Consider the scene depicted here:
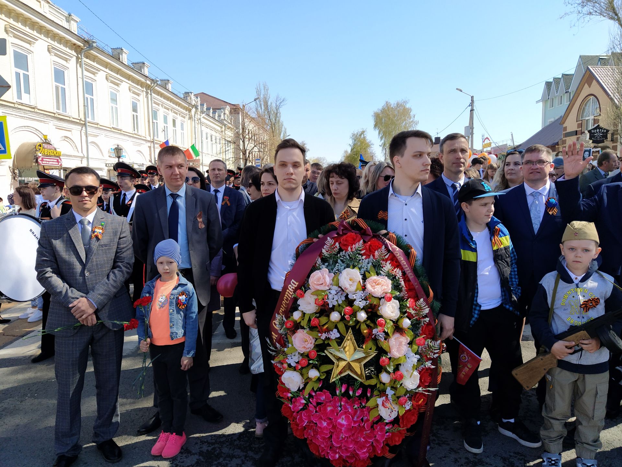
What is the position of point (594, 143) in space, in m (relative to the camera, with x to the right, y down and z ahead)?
(14.13, -4.50, 18.92)

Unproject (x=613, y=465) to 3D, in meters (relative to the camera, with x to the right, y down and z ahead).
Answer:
(2.30, 1.77, 2.89)

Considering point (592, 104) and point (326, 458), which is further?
point (592, 104)

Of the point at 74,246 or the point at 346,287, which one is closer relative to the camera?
the point at 346,287

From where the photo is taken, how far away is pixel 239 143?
39.8m

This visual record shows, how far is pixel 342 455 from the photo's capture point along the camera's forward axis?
93.7 inches

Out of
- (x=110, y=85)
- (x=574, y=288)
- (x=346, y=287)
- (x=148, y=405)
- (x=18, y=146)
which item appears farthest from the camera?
(x=110, y=85)

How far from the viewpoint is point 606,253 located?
140 inches

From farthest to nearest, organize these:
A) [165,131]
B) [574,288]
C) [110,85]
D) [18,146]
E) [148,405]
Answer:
[165,131]
[110,85]
[18,146]
[148,405]
[574,288]

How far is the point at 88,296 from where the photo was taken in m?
2.95

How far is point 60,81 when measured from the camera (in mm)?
21516

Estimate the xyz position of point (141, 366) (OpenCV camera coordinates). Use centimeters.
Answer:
(-205, 161, 459)

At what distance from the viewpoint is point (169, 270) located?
10.2 feet

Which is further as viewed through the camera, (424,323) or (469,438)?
(469,438)

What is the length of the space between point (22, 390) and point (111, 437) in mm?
1829

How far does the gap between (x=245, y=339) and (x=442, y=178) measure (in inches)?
116

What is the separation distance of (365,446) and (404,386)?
435 mm

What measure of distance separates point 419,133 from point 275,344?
1.88m

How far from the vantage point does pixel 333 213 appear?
320 centimetres

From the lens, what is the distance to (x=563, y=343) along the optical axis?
9.18 ft

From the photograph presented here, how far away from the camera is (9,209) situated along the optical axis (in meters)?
14.3

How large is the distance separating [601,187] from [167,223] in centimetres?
416

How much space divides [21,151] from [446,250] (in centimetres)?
2188
